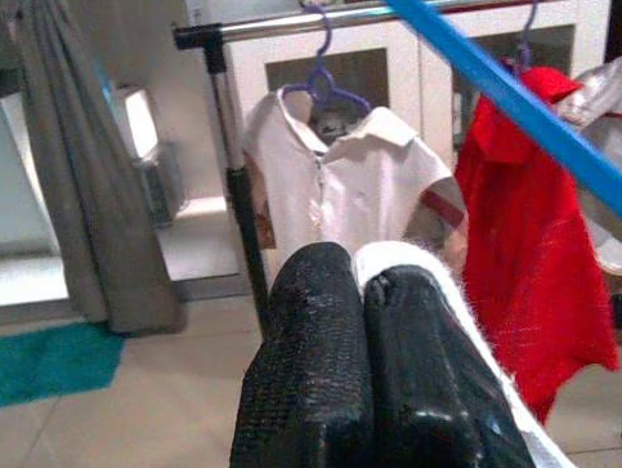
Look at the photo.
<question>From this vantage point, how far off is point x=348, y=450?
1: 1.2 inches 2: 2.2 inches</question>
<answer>2</answer>
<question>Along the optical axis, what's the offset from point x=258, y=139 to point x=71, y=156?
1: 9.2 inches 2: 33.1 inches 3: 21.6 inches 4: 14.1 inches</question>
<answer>3</answer>
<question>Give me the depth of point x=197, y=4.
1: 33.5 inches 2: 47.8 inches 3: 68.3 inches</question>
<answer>2</answer>
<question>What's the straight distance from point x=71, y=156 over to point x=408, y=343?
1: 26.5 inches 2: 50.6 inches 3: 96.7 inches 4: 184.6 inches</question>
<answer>2</answer>
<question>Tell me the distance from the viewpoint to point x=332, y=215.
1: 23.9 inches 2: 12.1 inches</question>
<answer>1</answer>
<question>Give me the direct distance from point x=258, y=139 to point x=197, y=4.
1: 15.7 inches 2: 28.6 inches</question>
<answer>2</answer>
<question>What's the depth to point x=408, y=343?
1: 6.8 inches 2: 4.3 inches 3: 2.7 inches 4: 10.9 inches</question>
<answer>3</answer>
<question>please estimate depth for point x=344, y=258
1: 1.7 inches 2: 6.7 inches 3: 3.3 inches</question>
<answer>3</answer>
